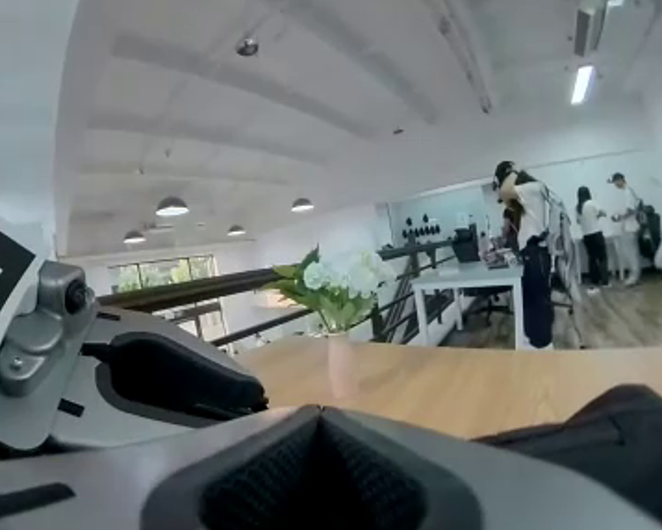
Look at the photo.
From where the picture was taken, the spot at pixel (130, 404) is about 0.10 m away.
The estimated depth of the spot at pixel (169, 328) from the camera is 0.16 m.
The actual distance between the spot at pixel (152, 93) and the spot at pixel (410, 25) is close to 3.46 m.
